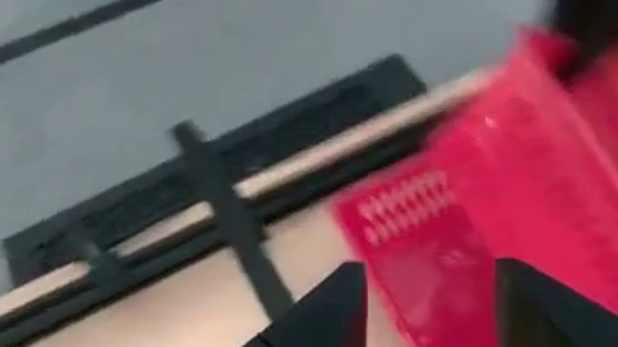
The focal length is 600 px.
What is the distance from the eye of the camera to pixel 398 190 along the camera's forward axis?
0.347m

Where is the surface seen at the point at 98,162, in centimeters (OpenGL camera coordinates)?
(-53.5, 2.8, -159.9)

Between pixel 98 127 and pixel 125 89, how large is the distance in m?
0.138

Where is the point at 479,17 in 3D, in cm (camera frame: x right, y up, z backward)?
(49.3, 45.1, -168.2)

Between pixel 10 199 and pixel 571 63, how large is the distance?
5.187ft

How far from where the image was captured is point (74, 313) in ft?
1.402

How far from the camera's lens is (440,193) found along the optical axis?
0.342m

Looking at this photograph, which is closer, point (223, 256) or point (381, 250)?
point (381, 250)

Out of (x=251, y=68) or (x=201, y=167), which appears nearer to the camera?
(x=201, y=167)

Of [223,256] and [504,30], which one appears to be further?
[504,30]

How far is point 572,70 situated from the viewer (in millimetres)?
256

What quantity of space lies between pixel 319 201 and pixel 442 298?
13.7 centimetres

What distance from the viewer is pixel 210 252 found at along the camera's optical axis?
0.442 metres

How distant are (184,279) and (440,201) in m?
0.197

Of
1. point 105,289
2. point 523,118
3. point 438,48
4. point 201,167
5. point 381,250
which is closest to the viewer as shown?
point 523,118

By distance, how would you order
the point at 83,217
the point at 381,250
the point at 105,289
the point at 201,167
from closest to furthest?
the point at 201,167 < the point at 381,250 < the point at 105,289 < the point at 83,217

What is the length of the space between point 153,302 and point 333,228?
0.461ft

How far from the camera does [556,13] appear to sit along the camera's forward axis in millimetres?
248

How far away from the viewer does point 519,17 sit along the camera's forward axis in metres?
1.662

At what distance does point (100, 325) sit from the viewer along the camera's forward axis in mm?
427

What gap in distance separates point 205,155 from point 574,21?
0.562ft

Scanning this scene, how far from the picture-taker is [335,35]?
171.6 cm

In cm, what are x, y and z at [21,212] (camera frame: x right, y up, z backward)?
(-70.5, -9.7, -155.1)
